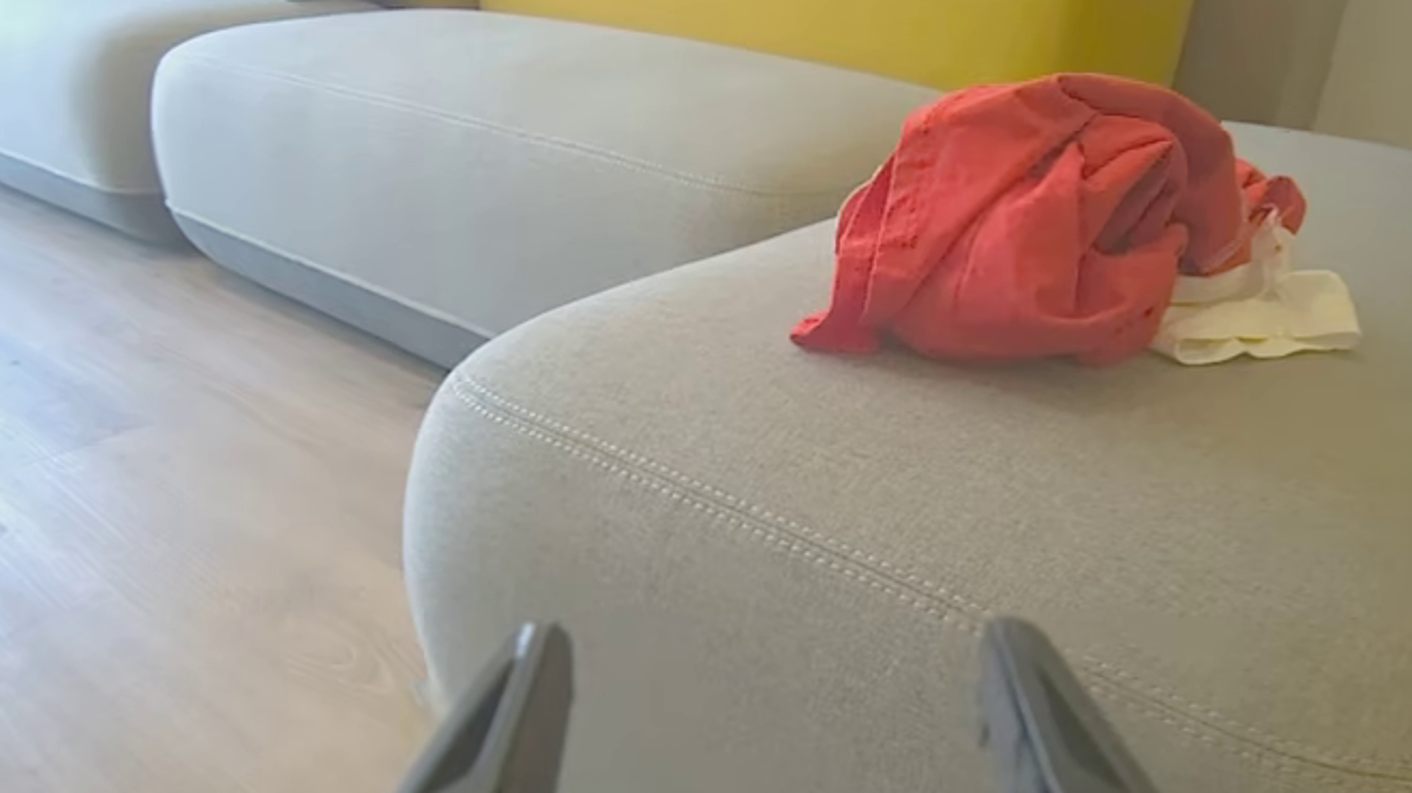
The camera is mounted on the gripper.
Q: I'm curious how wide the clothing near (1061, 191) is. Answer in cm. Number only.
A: 12.5
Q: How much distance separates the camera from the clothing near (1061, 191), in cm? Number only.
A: 45.0
